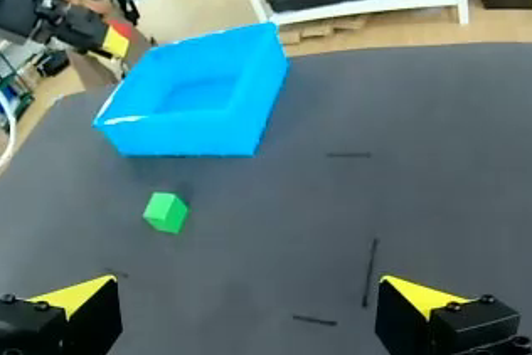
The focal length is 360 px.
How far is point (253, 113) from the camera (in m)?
0.39
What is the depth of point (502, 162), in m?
0.27
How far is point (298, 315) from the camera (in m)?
0.26
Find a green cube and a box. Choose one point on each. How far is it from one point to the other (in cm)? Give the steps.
Green cube: pixel (167, 209), depth ≈ 35.1 cm
Box: pixel (201, 93), depth ≈ 51.6 cm
Difference across the image ≈ 14.9 cm
Depth difference = 51.6 − 35.1 = 16.5 cm
Distance = √(difference across the image² + depth difference²) = √(14.9² + 16.5²) = 22.2 cm
